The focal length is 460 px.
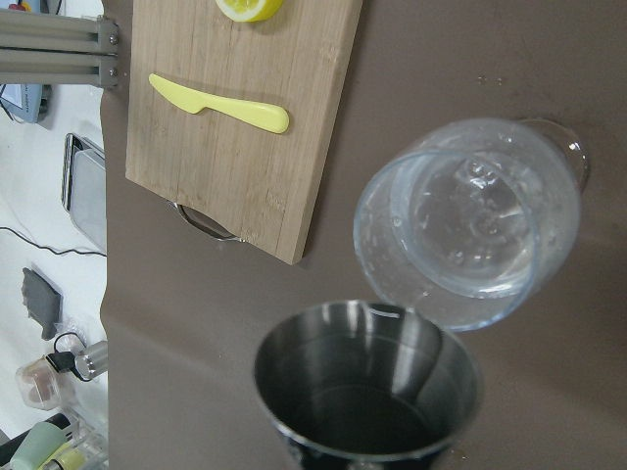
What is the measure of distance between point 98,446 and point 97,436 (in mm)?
66

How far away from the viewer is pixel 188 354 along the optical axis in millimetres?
574

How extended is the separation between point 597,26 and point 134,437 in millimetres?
762

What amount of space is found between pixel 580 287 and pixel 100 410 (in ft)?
3.220

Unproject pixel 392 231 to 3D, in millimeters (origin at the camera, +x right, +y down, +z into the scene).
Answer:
(29, -2, 172)

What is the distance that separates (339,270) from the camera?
0.417 meters

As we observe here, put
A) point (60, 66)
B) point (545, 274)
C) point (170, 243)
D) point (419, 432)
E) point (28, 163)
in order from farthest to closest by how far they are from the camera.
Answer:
point (28, 163)
point (170, 243)
point (60, 66)
point (419, 432)
point (545, 274)

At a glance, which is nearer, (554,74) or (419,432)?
(419,432)

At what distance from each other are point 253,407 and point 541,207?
1.527 ft

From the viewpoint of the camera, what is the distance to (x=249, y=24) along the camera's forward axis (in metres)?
0.379

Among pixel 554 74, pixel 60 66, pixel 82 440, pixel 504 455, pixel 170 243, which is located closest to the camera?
pixel 554 74

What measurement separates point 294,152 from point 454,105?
13.5 centimetres

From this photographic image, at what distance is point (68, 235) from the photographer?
2.824 ft

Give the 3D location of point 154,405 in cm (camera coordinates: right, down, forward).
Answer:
(-22.8, 24.1, 65.1)

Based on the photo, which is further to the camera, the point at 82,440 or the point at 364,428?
the point at 82,440

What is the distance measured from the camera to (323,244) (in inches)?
16.46

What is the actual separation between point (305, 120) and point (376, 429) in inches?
10.25

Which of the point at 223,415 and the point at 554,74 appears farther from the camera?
the point at 223,415

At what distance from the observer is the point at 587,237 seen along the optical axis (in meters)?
0.301

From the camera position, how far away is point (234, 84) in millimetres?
403

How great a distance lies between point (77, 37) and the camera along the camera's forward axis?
1.482 ft

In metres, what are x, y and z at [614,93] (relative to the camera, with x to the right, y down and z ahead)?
(0.181, -0.087, 0.273)

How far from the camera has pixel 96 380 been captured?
94.7cm
